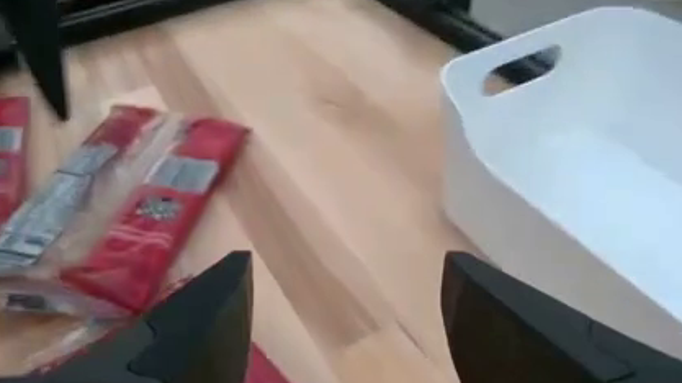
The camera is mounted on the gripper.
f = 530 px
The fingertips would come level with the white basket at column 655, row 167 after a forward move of 0.190 m.
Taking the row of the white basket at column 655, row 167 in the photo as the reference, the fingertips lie below it.
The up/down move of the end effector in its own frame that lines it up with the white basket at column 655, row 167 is 0.042 m down.
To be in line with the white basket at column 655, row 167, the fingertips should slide 0.192 m to the right.
